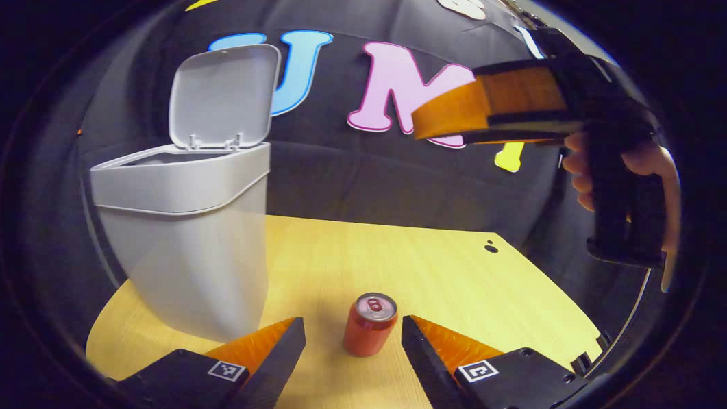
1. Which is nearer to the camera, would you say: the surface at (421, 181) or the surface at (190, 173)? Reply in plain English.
The surface at (190, 173), by the look of it.
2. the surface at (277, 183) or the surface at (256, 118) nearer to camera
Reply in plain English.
The surface at (256, 118) is nearer the lens.
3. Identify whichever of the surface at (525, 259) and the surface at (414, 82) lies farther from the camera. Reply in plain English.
It would be the surface at (525, 259).
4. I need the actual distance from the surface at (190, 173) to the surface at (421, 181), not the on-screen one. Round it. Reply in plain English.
62cm or so.
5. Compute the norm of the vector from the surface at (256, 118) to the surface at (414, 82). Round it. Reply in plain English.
The distance is about 43cm.
